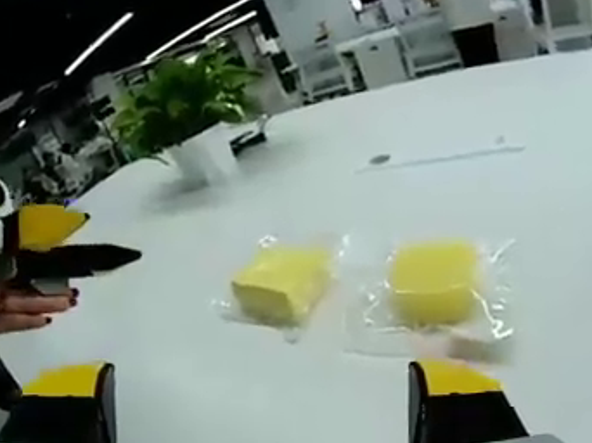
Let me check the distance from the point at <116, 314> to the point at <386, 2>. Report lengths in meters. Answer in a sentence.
The direct distance between the point at <116, 314> and the point at <386, 2> works out to 5.811 m.

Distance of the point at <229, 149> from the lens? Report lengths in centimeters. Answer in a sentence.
Along the camera's viewing axis, the point at <229, 149> is 89.9 cm out.

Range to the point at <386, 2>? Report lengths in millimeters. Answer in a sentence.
The estimated depth of the point at <386, 2> from the camera is 4795 mm.

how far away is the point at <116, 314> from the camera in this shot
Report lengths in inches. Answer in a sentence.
In camera coordinates, the point at <116, 314> has a depth of 19.4 in.

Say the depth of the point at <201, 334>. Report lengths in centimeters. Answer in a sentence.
Measured from the camera, the point at <201, 334> is 38.9 cm away.

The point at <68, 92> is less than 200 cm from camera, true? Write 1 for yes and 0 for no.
0

